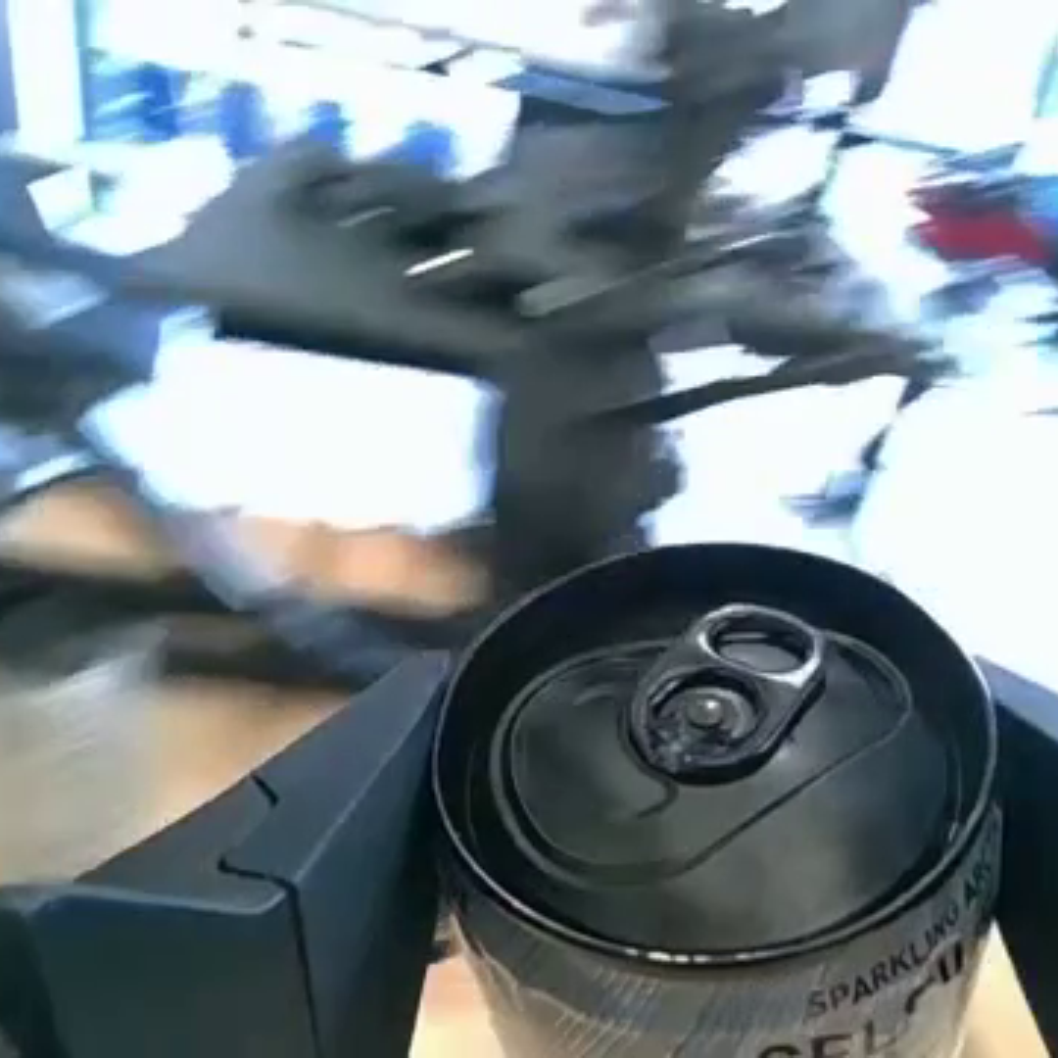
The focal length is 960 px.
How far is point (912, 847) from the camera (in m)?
0.081
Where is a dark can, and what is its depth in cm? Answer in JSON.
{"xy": [721, 739], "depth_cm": 8.9}
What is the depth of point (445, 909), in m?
0.093
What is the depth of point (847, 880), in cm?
7.9
